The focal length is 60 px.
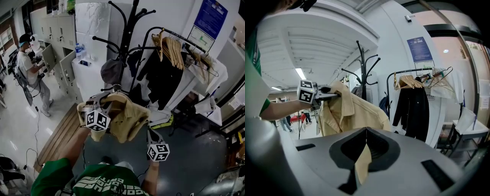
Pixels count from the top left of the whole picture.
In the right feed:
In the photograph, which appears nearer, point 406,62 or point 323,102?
point 323,102

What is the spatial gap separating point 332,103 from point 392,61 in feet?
3.646

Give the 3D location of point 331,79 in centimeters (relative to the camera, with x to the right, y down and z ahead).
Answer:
(-233.0, -126.9, 333.6)

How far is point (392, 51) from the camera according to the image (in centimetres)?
85.6

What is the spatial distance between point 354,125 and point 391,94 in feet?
2.987

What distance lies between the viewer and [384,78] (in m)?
1.026

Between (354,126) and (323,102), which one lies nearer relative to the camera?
(354,126)

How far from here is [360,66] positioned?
1.489 meters

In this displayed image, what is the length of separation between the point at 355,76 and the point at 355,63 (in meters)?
1.006

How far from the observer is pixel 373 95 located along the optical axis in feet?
3.235

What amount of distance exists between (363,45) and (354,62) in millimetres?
736

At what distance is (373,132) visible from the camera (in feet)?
0.287

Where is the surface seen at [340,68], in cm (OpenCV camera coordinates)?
(-114.4, -128.7, 221.7)

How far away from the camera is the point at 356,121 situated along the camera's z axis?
220 mm

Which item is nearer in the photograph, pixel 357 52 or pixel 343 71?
pixel 357 52

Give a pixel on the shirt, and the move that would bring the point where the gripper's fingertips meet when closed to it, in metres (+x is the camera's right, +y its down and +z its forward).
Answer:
[352, 111], offset (-0.048, -0.005, 0.099)

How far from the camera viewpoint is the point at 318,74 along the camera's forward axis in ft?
7.965

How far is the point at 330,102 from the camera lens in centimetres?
29.4
